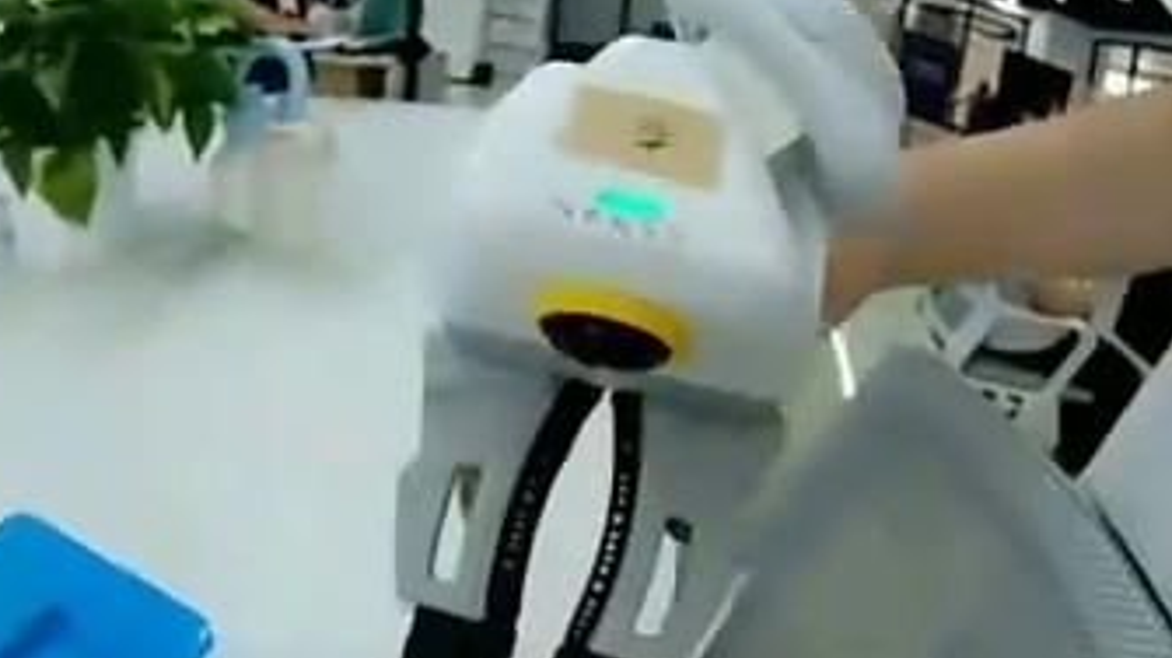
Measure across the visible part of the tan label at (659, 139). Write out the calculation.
Real size ≈ 2.4 cm
Endpoints: (569, 117), (722, 155)
Size in the image = √((722 − 569)² + (155 − 117)²) = 158 px
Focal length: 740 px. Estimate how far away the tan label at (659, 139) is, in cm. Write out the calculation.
Distance = focal length × real size ÷ size in the image = 740 × 2.4 ÷ 158 = 11.2 cm
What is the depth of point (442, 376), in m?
0.17
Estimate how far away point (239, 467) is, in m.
0.41
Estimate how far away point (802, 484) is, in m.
0.32
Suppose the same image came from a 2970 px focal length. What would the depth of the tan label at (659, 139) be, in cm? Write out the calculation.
Distance = focal length × real size ÷ size in the image = 2970 × 2.4 ÷ 158 = 45.1 cm
